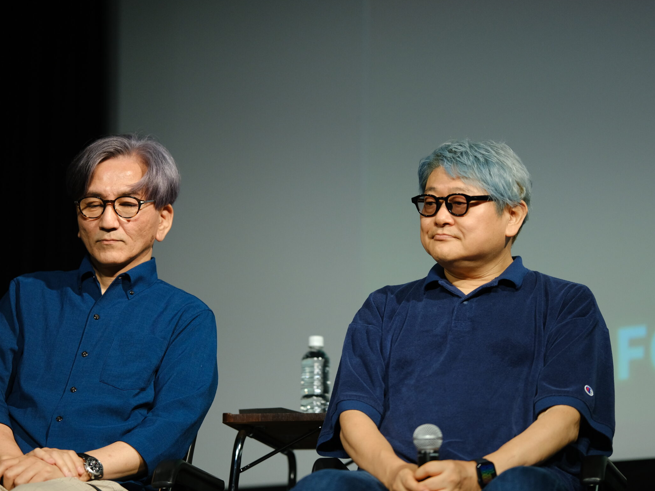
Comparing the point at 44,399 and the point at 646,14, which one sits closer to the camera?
the point at 44,399

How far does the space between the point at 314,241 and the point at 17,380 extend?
3.61m

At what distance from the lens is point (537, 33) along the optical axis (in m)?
7.03

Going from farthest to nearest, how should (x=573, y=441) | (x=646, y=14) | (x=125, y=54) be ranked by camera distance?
(x=125, y=54) → (x=646, y=14) → (x=573, y=441)

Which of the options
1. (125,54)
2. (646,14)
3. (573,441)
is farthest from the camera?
(125,54)

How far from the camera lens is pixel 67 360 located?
409 cm

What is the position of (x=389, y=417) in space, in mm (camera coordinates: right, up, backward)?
(155, -427, -3788)

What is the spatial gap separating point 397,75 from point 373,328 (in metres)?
3.49

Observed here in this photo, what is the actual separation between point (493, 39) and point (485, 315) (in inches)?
137

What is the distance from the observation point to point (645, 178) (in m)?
6.45

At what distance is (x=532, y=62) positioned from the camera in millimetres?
7019

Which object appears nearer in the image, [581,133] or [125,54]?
[581,133]

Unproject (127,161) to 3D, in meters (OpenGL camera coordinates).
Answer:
(-0.59, 0.25, -4.48)

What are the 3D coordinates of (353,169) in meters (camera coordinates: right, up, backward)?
(0.13, 0.38, -7.57)

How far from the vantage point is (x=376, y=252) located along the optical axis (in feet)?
23.9

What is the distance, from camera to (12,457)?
3592 millimetres

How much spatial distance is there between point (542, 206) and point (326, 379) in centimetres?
126

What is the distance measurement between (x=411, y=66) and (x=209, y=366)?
11.6 ft

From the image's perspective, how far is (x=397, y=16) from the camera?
7.53 metres

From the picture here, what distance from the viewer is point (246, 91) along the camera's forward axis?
8.10 metres

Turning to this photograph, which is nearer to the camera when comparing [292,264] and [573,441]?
[573,441]

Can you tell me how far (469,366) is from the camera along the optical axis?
12.3 ft

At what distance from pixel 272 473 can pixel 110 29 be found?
2.76 m
